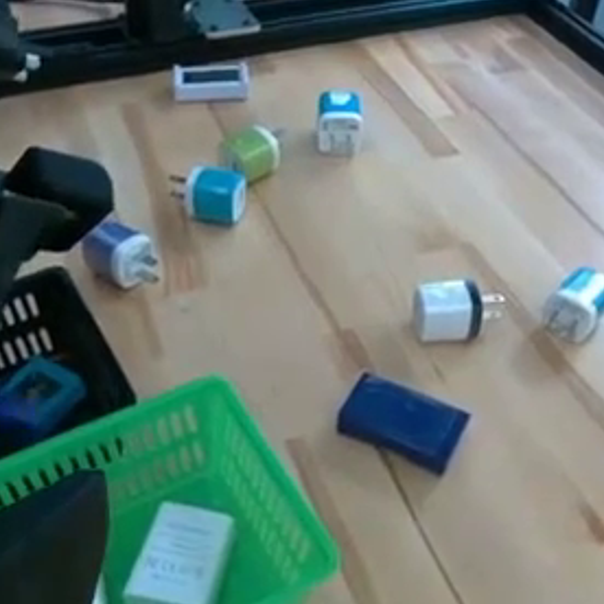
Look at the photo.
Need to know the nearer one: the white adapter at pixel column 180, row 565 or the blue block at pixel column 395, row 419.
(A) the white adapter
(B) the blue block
(A) the white adapter

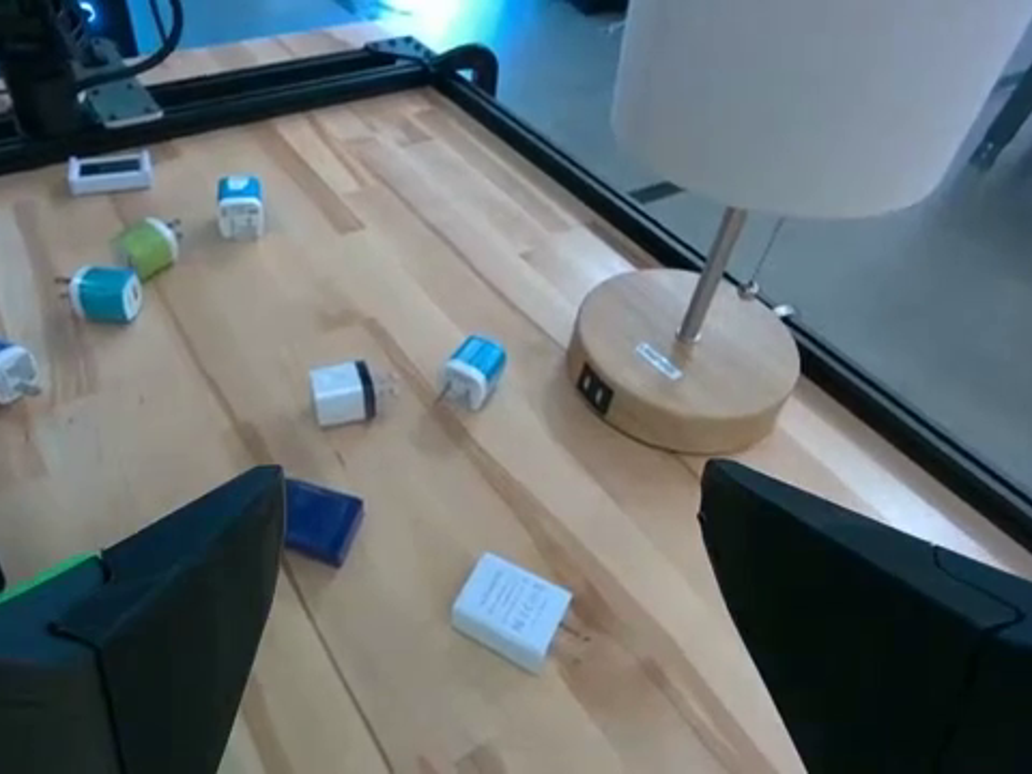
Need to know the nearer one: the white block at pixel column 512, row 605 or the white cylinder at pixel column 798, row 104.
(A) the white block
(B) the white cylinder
(B) the white cylinder

